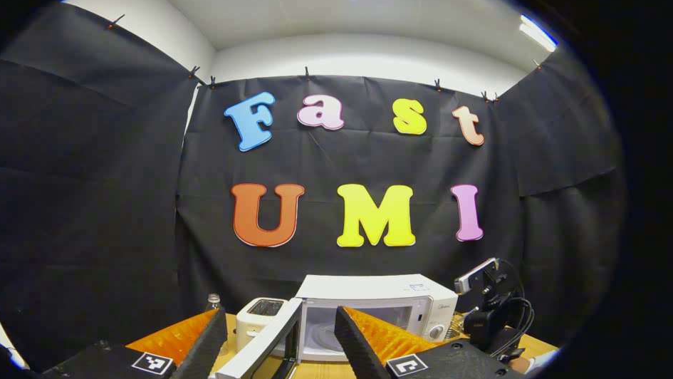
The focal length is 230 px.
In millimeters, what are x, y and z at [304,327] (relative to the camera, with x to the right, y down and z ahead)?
(-54, 342, 413)

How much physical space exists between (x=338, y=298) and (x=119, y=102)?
106.1 cm

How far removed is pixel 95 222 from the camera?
0.419 m

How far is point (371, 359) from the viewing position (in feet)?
0.247

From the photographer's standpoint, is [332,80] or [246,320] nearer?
[246,320]

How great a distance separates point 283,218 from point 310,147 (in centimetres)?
37.5

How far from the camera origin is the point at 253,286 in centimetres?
78.2

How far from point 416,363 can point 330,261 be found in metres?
0.823

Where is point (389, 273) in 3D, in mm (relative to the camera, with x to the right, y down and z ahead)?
(226, 370, 847)

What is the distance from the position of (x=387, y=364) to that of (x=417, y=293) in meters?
0.467

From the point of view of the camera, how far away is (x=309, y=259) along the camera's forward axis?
842mm

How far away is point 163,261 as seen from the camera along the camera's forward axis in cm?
66.6

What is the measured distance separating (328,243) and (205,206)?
0.539 m

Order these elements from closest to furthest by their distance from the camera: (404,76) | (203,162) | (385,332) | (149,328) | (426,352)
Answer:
1. (426,352)
2. (385,332)
3. (149,328)
4. (203,162)
5. (404,76)

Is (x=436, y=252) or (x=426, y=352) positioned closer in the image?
(x=426, y=352)

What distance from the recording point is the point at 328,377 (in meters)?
0.356

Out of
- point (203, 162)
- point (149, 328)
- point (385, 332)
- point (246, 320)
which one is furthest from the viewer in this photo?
point (203, 162)

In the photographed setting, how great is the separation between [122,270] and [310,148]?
959mm

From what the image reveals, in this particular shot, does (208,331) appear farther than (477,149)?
No

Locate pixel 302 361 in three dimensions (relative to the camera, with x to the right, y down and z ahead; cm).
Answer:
(-5.5, 48.0, 40.9)

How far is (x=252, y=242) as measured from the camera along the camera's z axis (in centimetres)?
83.1

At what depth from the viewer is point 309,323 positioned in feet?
1.399

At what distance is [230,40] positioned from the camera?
1525mm
